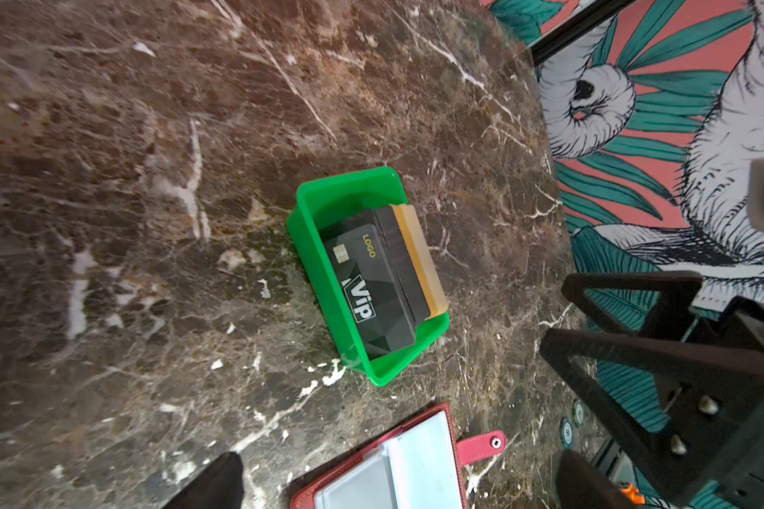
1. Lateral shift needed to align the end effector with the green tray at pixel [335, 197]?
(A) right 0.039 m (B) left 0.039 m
B
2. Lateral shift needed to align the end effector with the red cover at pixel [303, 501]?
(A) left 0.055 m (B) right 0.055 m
A
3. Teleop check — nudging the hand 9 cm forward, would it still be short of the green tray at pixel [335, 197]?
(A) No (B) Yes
B
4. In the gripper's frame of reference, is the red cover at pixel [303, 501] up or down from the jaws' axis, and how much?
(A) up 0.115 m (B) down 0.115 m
B
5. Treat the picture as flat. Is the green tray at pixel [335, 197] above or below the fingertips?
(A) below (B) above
B
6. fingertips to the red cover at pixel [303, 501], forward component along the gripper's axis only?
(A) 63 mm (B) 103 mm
A
